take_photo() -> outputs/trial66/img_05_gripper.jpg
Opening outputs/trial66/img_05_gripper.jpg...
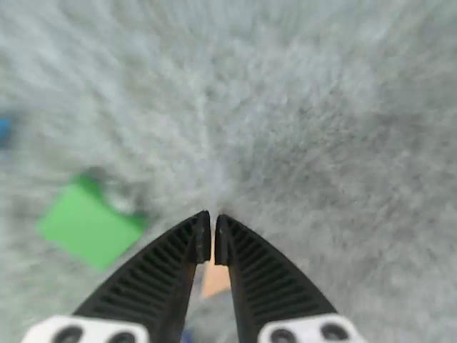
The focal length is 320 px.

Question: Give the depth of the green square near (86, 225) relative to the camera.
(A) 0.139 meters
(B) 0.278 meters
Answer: A

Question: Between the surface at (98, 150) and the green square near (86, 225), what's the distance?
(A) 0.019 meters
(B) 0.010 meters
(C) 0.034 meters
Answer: C

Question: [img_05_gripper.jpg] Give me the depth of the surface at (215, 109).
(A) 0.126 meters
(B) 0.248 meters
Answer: A

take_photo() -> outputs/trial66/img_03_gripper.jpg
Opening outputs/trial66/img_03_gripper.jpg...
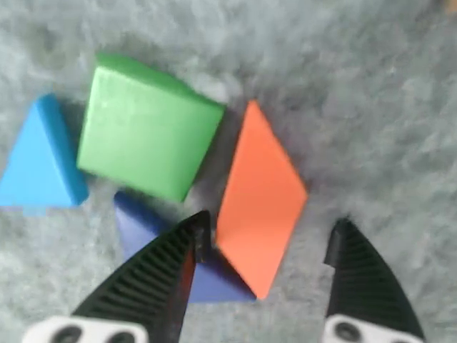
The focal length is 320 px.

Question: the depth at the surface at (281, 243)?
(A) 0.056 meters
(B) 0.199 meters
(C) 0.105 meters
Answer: C

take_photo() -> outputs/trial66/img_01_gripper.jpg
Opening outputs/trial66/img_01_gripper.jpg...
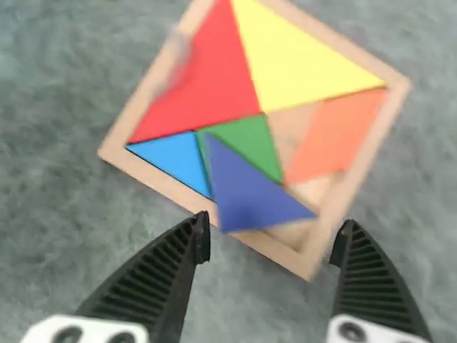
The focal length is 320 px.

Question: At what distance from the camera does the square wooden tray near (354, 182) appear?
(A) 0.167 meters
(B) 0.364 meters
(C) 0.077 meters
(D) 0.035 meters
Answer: A

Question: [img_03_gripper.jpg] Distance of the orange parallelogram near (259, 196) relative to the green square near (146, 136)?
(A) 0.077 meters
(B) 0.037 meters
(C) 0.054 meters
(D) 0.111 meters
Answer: B

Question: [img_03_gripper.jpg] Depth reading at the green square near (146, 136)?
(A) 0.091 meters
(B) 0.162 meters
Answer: A

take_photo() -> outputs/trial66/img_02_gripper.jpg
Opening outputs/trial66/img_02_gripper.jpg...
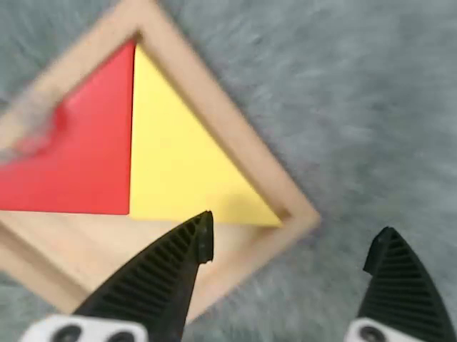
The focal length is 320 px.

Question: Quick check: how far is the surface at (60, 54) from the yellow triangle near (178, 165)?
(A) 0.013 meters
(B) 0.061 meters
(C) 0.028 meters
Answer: B

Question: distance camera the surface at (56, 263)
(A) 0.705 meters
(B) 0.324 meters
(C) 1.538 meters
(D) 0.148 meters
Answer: D

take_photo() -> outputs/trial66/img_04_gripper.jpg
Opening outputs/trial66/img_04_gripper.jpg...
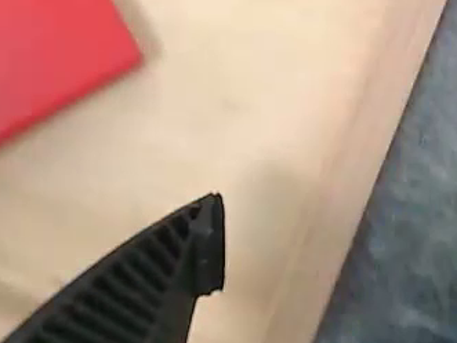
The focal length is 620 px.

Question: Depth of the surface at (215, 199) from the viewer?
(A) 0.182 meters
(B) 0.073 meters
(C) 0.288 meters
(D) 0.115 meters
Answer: D

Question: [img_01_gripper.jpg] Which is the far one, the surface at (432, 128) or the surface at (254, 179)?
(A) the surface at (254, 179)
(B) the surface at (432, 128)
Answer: B

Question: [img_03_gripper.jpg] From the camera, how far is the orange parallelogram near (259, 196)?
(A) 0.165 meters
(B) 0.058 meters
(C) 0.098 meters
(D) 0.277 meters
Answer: C

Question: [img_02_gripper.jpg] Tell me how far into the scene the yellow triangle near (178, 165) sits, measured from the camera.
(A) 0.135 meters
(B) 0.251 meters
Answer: A

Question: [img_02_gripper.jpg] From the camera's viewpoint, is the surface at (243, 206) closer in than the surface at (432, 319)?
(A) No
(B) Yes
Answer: A

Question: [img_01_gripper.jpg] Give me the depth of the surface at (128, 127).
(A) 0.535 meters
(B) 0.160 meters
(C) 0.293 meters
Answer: B

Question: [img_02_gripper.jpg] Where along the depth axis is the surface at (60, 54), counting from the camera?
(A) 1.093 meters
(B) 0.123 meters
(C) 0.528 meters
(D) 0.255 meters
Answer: B

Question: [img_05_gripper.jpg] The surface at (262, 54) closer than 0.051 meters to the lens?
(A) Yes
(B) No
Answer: B

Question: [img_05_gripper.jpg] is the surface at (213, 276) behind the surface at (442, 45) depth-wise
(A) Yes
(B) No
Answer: A

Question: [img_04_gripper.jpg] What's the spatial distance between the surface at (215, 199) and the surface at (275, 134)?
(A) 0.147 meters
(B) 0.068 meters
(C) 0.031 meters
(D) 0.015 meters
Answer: C

